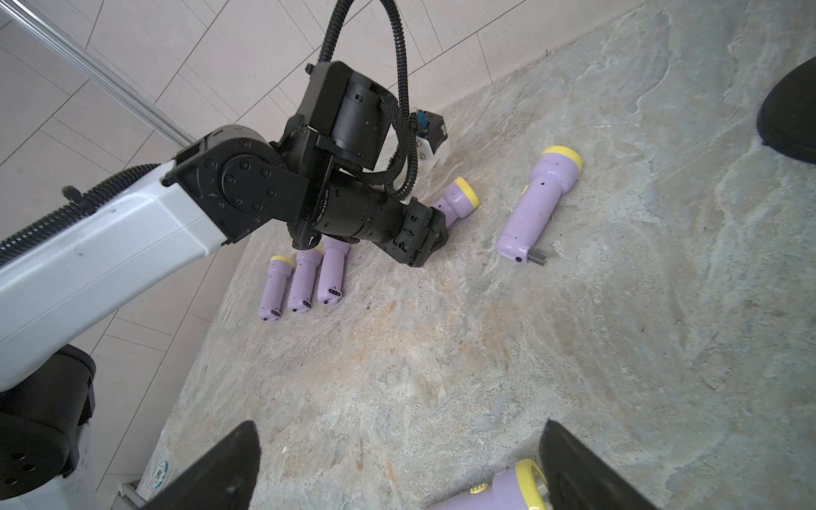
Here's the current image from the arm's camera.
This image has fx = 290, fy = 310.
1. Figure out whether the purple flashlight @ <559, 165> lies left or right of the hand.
right
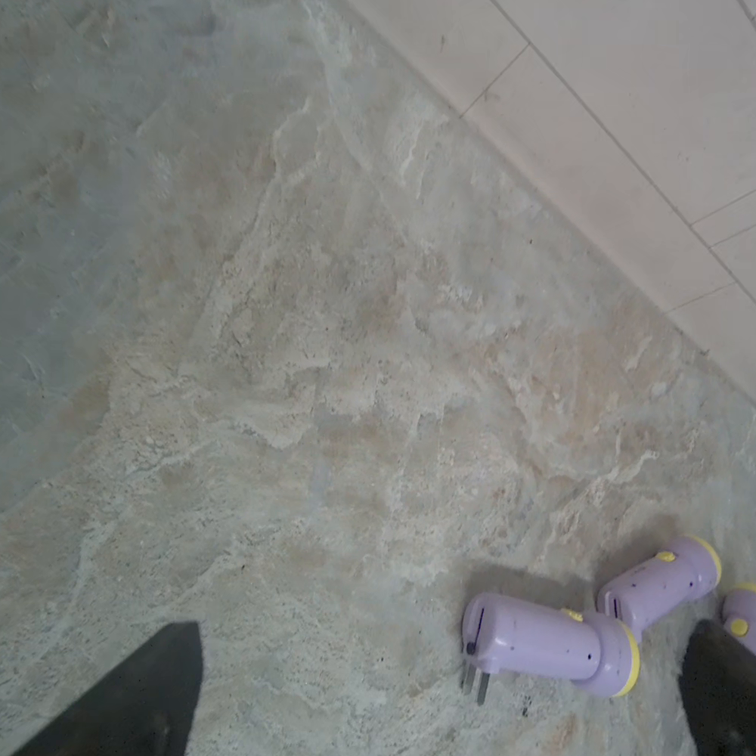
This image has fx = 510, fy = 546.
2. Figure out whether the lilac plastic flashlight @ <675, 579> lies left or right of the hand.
right
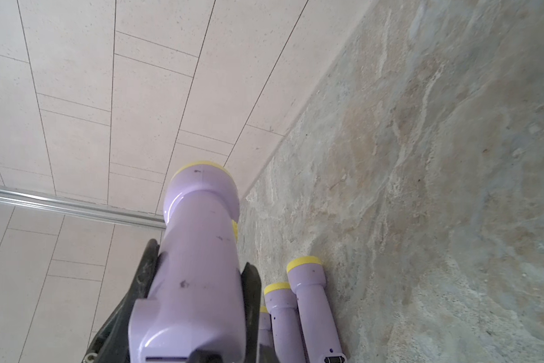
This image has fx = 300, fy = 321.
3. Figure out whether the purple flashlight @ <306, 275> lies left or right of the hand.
right
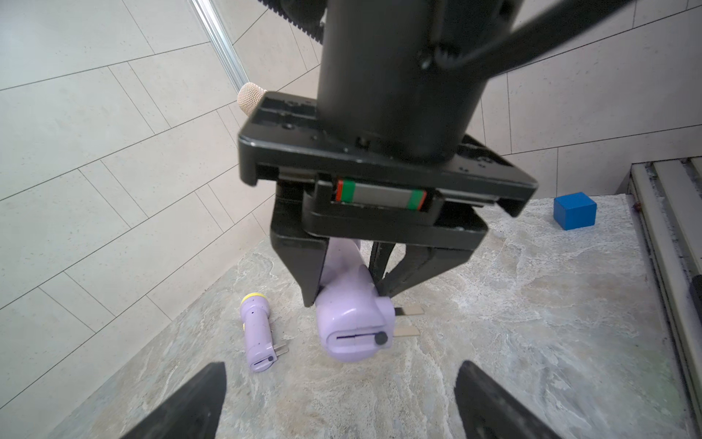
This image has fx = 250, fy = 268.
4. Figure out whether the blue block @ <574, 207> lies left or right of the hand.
right
